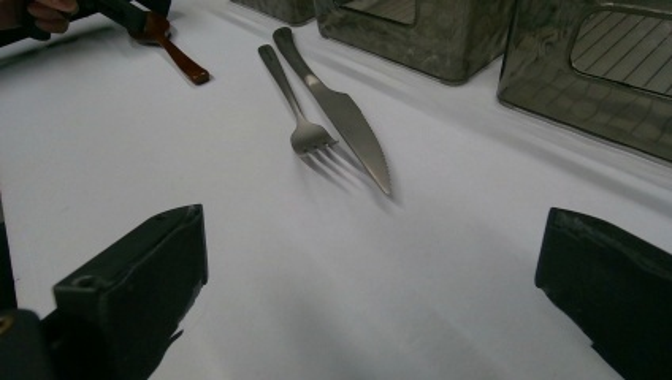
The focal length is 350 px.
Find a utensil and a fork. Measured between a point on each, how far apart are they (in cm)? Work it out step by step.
Utensil: at (339, 106), depth ≈ 22.1 cm
Fork: at (311, 138), depth ≈ 20.7 cm
Offset in the image plane ≈ 2.8 cm
Depth offset = 22.1 - 20.7 = 1.4 cm
Total distance = √(offset in the image plane² + depth offset²) = √(2.8² + 1.4²) = 3.1 cm
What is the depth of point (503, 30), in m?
0.22
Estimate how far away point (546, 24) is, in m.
0.16
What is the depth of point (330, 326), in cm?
13.2
